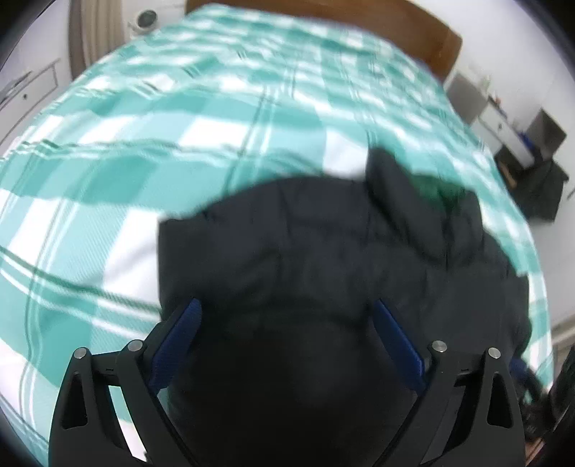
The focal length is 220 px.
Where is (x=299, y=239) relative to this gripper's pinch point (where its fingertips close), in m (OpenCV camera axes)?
(0.010, -0.033, 0.022)

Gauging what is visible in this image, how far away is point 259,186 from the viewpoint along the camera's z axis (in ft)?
0.533

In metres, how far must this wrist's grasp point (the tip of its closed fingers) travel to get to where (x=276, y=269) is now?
0.017

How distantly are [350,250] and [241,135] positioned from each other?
0.613 feet

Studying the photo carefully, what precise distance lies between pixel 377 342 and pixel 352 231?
0.282 feet

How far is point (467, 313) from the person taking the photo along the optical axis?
16.4cm

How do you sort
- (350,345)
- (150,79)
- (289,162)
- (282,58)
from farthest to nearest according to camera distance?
(282,58)
(150,79)
(289,162)
(350,345)

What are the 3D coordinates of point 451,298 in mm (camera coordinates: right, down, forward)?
(163, 61, 167)

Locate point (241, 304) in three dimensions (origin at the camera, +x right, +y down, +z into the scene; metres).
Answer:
(-0.026, 0.040, 0.124)

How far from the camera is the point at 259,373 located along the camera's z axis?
0.343ft

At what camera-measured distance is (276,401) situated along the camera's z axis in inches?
3.82

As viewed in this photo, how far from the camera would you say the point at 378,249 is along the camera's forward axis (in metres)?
0.167

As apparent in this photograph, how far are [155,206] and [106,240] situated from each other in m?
0.054

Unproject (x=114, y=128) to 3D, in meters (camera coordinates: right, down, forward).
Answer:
(-0.233, -0.147, 0.204)

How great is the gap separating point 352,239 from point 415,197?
0.095 m

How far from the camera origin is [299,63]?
53.0 centimetres

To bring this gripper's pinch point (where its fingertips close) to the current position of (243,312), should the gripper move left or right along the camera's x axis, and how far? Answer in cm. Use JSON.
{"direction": "left", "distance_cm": 2.4}

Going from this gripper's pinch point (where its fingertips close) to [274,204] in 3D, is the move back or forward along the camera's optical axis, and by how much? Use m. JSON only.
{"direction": "forward", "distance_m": 0.027}

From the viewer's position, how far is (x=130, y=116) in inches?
8.78

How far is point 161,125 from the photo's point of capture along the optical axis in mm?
223

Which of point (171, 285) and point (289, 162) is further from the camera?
point (289, 162)

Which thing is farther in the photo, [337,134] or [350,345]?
[337,134]

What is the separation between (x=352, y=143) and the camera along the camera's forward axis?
11.74 inches

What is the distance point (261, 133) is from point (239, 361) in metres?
0.248

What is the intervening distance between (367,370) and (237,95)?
1.281 feet

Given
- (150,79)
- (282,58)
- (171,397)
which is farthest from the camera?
(282,58)

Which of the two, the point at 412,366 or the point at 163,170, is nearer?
the point at 412,366
